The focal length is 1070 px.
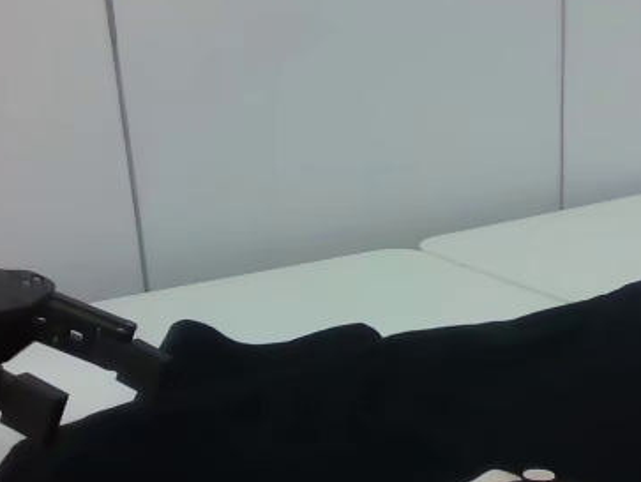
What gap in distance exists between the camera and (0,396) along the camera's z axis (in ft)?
1.348

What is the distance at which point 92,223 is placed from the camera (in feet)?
2.788

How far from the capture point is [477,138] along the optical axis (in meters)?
0.951

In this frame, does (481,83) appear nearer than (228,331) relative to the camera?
No

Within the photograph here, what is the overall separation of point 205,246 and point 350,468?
17.41 inches

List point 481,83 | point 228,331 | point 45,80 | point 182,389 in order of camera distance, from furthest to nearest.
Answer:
point 481,83, point 45,80, point 228,331, point 182,389

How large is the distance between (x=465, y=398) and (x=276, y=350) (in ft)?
0.424

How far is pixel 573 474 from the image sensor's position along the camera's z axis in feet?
1.476

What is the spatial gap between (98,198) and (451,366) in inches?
15.08

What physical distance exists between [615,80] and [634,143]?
0.066m

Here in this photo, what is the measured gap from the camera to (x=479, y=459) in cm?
46.8

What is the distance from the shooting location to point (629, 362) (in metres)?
0.566

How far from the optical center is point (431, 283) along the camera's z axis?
2.523 ft

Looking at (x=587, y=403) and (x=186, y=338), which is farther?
(x=186, y=338)

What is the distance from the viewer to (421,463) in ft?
1.540

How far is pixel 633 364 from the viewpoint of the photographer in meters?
0.563

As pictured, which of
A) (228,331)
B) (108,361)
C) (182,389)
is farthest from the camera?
(228,331)

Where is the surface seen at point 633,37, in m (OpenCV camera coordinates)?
(0.285, -0.185, 0.983)

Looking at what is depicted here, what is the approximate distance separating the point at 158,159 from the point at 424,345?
13.44 inches

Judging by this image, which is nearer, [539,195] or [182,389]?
[182,389]

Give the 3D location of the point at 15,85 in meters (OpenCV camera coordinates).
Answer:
(-0.223, -0.113, 0.809)

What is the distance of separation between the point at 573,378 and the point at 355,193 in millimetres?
401

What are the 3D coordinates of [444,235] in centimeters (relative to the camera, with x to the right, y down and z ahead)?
(11.1, -0.5, 95.6)
